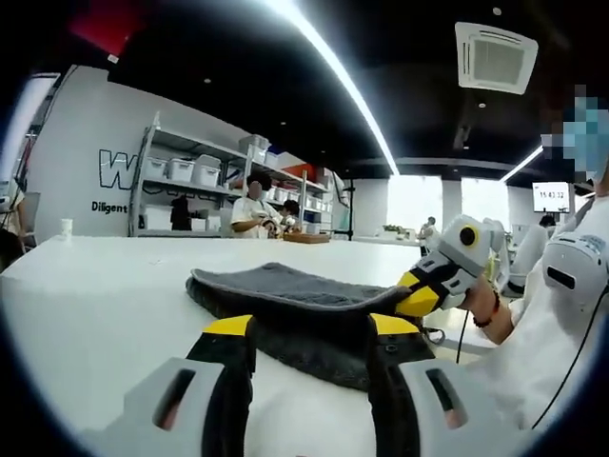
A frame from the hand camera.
Query: At what distance from the camera does the spot at pixel column 225, row 325 appear? Tell me briefly.
Result: Somewhere near 9.0 centimeters.
Query: Determine whether the spot at pixel column 291, row 359 is positioned at a distance of less than 20 centimeters from the camera. (yes/no)
Result: yes
Query: Check if the spot at pixel column 267, row 383 is closer to camera than the spot at pixel column 332, row 353. (yes/no)
Result: yes
